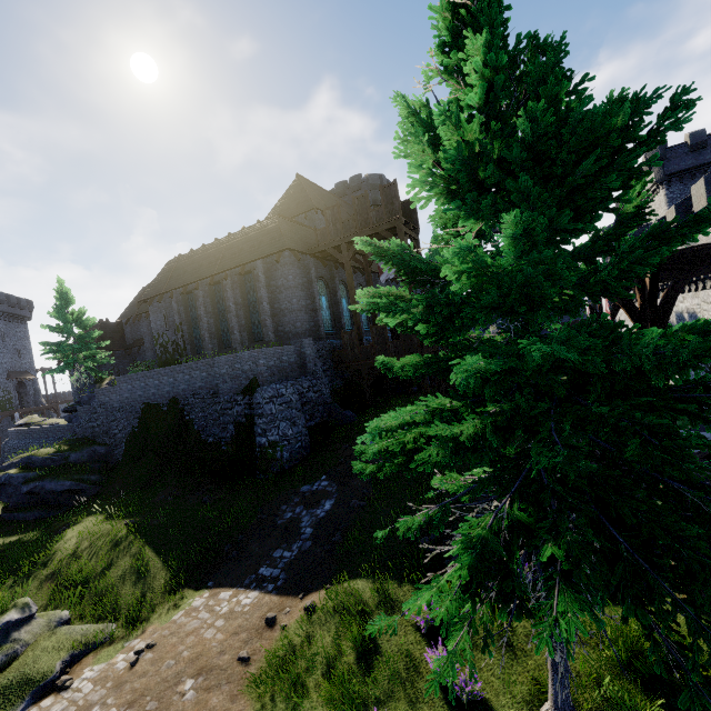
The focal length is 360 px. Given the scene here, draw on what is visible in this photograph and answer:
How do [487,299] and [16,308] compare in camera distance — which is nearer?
[487,299]

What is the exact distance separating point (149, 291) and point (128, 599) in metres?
23.9

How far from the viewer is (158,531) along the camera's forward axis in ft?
46.9

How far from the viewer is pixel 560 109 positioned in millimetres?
3080

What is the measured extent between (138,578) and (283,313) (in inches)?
598

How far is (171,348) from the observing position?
2864cm

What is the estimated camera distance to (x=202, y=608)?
10250 mm

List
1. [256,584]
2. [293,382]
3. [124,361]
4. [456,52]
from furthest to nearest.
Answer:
[124,361]
[293,382]
[256,584]
[456,52]

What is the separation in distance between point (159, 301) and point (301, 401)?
55.1 feet

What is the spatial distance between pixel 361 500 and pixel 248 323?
1601cm

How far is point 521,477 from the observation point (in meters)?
4.14

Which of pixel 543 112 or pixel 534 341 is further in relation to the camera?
pixel 543 112

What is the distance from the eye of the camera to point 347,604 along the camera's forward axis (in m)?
8.57

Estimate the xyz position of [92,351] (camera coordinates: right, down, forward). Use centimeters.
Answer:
(-2171, -32, 2938)

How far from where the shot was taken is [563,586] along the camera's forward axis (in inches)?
107

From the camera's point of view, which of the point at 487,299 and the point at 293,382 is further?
the point at 293,382

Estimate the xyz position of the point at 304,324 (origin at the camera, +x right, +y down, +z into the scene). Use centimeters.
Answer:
(-329, -199, 2311)

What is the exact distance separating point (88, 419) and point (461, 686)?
96.7 ft

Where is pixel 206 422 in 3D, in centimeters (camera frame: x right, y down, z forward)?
(-843, 379, 2006)

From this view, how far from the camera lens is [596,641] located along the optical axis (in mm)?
6348

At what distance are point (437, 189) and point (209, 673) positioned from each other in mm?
10846

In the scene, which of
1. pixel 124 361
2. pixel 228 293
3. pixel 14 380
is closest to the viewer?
pixel 228 293

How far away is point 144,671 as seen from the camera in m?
8.50
